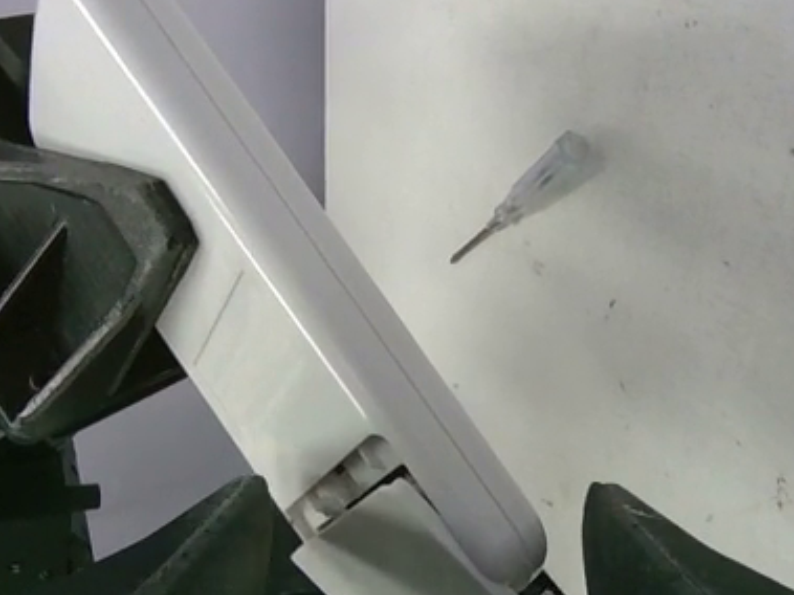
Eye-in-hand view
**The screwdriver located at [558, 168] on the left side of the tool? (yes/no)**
no

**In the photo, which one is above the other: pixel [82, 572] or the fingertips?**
In the photo, the fingertips are above pixel [82, 572].

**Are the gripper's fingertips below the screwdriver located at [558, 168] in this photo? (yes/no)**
Yes.

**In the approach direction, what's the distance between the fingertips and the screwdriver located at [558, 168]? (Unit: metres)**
Roughly 0.184 metres ahead of the tips.

